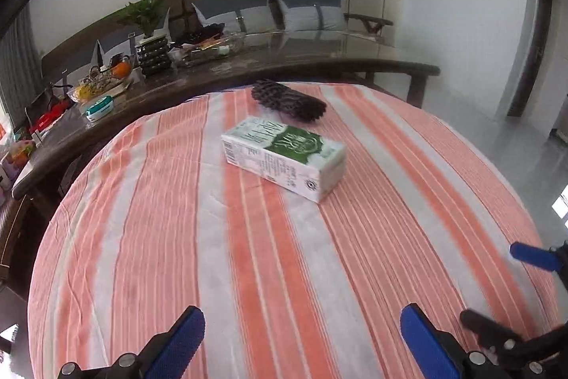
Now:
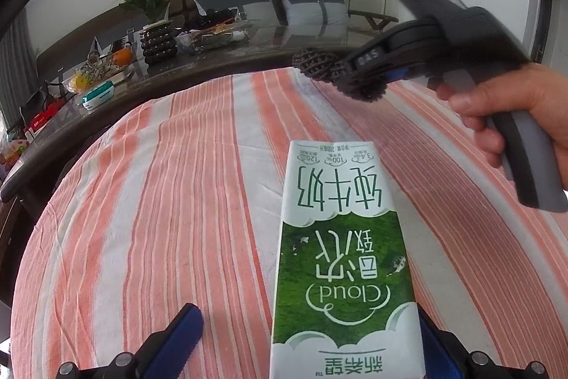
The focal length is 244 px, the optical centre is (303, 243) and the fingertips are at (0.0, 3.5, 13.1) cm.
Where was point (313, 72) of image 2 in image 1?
[266, 103]
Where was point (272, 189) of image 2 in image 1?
[217, 198]
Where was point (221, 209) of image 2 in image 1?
[180, 212]
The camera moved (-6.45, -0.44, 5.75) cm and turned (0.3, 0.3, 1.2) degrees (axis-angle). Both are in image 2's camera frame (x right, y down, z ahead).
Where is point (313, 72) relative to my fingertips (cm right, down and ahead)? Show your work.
In image 1: (266, 103)
Lens distortion: too large to triangulate
Estimated depth ≈ 23.8 cm
Right of the camera ≈ 1.2 cm
Down from the camera ≈ -20.2 cm
From the fingertips = (right, down, depth) - fingertips = (1.2, -20.2, 23.8) - (0.0, 3.5, 13.1) = (1.2, -23.7, 10.7) cm
If I closed now, would that point be between the fingertips? no
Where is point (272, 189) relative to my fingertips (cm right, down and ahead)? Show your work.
In image 1: (217, 198)
Lens distortion: too large to triangulate
Estimated depth ≈ 16.0 cm
Right of the camera = (x - centre x) · depth / focal length = (272 - 303) · 16.0 / 244 = -2.0 cm
Down from the camera = (y - centre y) · depth / focal length = (189 - 243) · 16.0 / 244 = -3.5 cm
From the fingertips = (right, down, depth) - fingertips = (-2.0, -3.5, 16.0) - (0.0, 3.5, 13.1) = (-2.0, -7.0, 2.9) cm
If I closed now, would that point be between the fingertips? no
